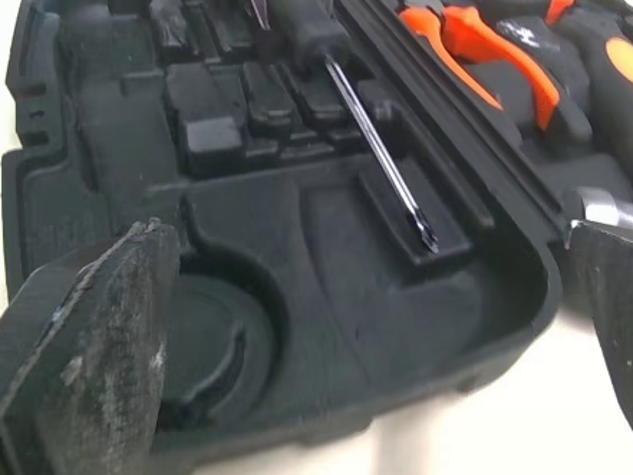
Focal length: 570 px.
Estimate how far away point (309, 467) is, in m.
0.142
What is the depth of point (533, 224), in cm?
17.7
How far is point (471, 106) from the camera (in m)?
0.218
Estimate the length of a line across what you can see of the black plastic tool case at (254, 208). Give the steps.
Real size ≈ 20.9 cm
Endpoints: (5, 231), (625, 176)
Apparent size = √((625 - 5)² + (231 - 176)²) = 622 px
